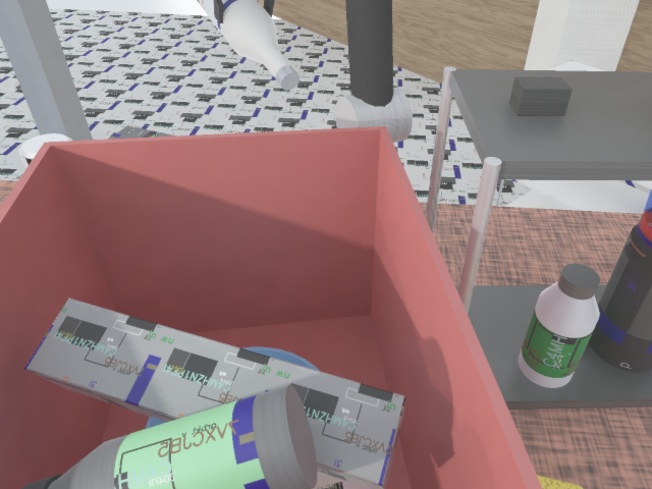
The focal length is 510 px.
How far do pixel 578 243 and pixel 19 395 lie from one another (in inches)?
23.90

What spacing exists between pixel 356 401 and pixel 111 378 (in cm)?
13.3

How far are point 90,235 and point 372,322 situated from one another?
0.914 feet

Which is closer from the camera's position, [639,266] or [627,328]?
[639,266]

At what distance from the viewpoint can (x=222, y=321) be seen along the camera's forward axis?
53.0 cm

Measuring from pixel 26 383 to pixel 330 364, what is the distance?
253 millimetres

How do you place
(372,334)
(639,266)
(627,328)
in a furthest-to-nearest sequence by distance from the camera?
1. (372,334)
2. (627,328)
3. (639,266)

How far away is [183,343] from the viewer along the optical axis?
11.47 inches

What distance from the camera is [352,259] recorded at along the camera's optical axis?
49.6 centimetres

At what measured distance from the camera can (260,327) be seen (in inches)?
21.21

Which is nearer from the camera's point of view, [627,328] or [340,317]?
[627,328]

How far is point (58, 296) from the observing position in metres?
0.388

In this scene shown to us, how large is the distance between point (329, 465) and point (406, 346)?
141mm

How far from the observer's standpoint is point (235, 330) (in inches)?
21.12

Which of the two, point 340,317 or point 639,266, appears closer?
point 639,266

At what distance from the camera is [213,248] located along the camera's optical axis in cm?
47.0

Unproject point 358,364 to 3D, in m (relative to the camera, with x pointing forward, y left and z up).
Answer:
(0.498, -0.032, -0.117)

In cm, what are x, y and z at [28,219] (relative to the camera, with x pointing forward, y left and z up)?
(35.3, 19.5, 1.7)

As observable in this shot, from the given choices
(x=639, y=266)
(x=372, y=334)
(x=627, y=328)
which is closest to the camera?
(x=639, y=266)

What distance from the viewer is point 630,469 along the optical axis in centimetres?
40.9

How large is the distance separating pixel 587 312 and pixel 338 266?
226 millimetres

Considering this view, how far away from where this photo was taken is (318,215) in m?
0.459

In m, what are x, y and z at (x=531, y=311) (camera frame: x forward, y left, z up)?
(0.533, -0.220, -0.071)
